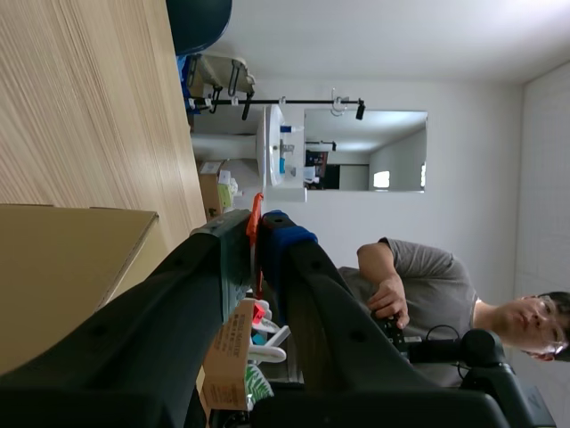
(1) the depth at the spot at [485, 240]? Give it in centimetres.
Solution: 256 centimetres.
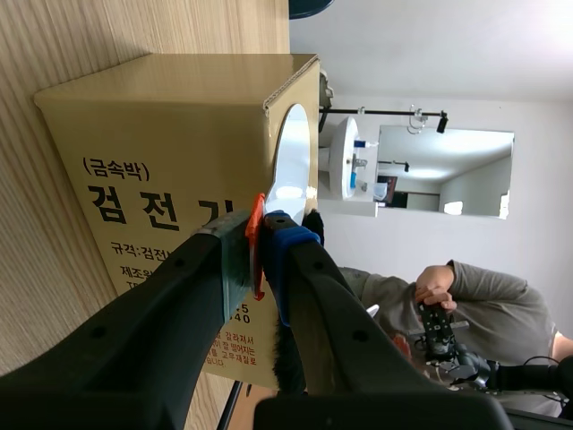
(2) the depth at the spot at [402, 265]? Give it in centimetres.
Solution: 254 centimetres.
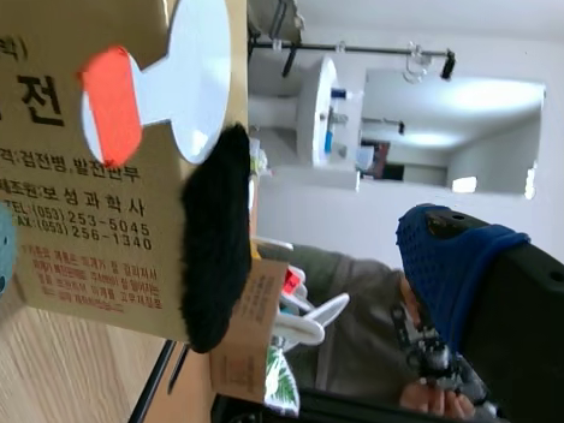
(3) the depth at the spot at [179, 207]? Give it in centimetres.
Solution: 18 centimetres.
